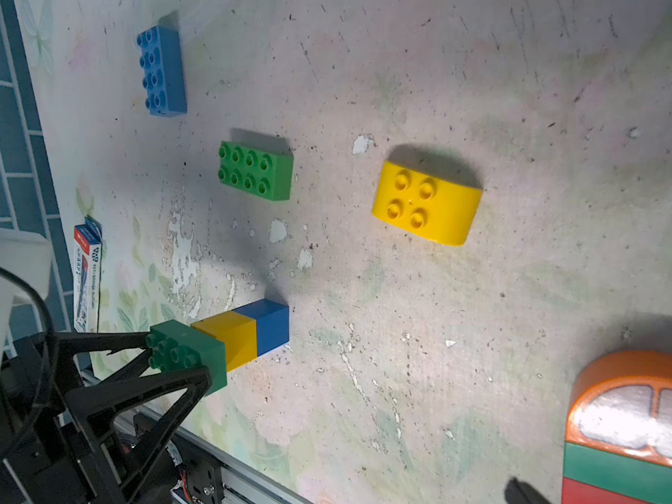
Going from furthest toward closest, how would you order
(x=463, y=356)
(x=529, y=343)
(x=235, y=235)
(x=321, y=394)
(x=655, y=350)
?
(x=235, y=235)
(x=321, y=394)
(x=463, y=356)
(x=529, y=343)
(x=655, y=350)

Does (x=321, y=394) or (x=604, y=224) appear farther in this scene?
(x=321, y=394)

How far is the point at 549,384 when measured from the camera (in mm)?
203

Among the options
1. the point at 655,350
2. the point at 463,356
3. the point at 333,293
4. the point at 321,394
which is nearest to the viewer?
the point at 655,350

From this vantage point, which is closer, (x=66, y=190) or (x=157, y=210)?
(x=157, y=210)

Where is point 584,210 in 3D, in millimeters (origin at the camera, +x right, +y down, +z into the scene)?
(122, -18, 187)

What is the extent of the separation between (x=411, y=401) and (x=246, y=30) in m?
0.293

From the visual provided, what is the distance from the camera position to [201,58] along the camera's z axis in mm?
343

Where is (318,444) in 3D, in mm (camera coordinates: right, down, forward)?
(-16, 165, 320)

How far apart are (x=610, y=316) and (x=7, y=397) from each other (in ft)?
0.986

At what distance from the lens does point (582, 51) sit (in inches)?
7.17

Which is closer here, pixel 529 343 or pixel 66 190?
pixel 529 343

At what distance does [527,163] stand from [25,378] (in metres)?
0.280

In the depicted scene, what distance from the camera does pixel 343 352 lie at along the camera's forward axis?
11.35 inches

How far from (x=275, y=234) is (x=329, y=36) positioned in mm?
141

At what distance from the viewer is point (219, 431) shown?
0.418m

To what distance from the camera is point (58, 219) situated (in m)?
0.648

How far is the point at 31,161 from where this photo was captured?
61.7 cm

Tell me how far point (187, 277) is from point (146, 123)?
0.161 metres

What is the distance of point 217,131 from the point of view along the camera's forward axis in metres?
0.344

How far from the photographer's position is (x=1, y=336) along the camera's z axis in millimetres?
166

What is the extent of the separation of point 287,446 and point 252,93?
302 mm

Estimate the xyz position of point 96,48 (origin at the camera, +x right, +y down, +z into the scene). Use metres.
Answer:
(-0.280, -0.220, 0.450)
